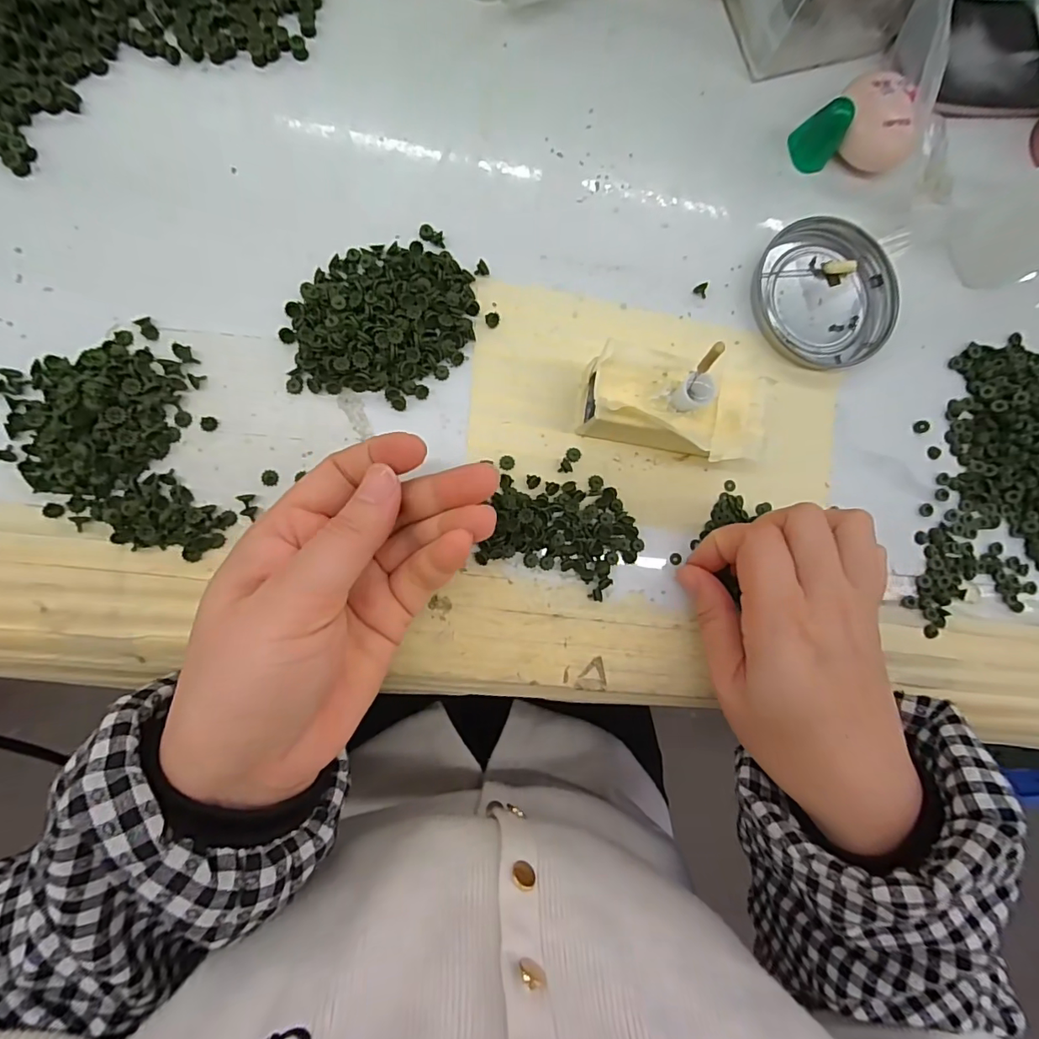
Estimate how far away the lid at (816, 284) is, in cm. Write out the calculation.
Edges: (825, 216), (825, 371)
Real size ≈ 8.3 cm
Apparent size = 371 - 216 = 155 px
Focal length ≈ 500 px
Depth = focal length × real size / apparent size = 500 × 8.3 / 155 = 26.8 cm
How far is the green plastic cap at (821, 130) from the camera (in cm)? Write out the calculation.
Edges: (792, 163), (854, 106)
Real size ≈ 4.4 cm
Apparent size = √((854 - 792)² + (163 - 106)²) = 84 px
Depth = focal length × real size / apparent size = 500 × 4.4 / 84 = 26.2 cm
